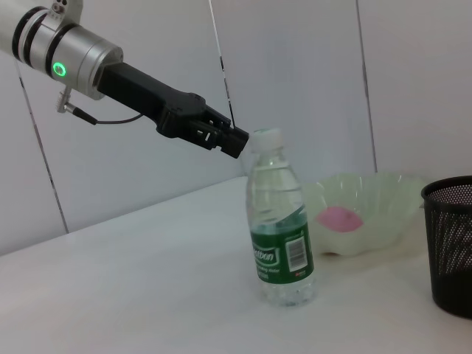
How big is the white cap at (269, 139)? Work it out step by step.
Real span ≈ 3.1 cm
Edges: (250, 143), (282, 137)
Span in the image = √((282 − 250)² + (143 − 137)²) = 33 px
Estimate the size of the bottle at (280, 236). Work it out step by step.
Real span ≈ 17.7 cm
Edges: (262, 129), (292, 305)
Span in the image = √((292 − 262)² + (305 − 129)²) = 179 px
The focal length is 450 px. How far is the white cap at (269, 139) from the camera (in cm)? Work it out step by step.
Depth = focal length × real span ÷ span in the image = 450 × 3.1 ÷ 33 = 42.3 cm
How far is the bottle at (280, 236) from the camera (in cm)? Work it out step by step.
Depth = focal length × real span ÷ span in the image = 450 × 17.7 ÷ 179 = 44.5 cm
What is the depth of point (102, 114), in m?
0.885
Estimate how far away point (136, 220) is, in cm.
86.2
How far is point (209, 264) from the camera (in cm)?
59.7
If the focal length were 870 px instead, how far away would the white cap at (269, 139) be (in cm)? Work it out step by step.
Depth = focal length × real span ÷ span in the image = 870 × 3.1 ÷ 33 = 81.7 cm
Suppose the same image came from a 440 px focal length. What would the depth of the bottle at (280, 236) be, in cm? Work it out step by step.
Depth = focal length × real span ÷ span in the image = 440 × 17.7 ÷ 179 = 43.5 cm
